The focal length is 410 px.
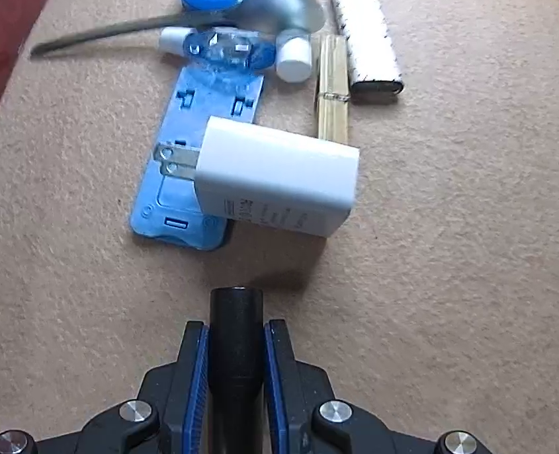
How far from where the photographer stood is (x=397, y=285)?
0.457 ft

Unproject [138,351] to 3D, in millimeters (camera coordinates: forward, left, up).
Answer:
(135, 50, -45)

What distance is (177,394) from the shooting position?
81mm

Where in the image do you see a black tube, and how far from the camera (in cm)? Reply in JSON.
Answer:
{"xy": [234, 369], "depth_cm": 10.8}

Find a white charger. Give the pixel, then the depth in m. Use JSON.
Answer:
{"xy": [280, 186], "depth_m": 0.114}

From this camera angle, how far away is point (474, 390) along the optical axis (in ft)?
0.41

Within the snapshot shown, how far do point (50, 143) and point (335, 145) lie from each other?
133mm

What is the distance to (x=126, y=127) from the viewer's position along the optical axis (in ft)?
0.55

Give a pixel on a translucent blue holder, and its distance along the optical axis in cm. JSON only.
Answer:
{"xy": [176, 203], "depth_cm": 14.8}

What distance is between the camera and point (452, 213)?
0.15m

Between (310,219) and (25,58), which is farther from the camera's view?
(25,58)

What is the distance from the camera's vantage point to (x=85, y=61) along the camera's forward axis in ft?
0.60

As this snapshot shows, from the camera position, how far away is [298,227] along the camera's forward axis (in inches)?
5.36

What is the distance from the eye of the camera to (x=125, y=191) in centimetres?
15.6

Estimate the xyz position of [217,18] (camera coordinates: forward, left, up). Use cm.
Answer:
(17.0, 2.6, 9.6)

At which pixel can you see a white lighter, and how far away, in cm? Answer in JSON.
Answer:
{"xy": [365, 39], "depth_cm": 16.5}

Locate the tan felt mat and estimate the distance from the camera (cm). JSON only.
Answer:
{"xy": [531, 231], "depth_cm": 14.3}

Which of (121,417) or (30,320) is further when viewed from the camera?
(30,320)

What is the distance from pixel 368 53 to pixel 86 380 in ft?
0.57

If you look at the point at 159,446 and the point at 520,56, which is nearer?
the point at 159,446

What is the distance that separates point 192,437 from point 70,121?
15.7 cm

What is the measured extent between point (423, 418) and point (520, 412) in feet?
0.13
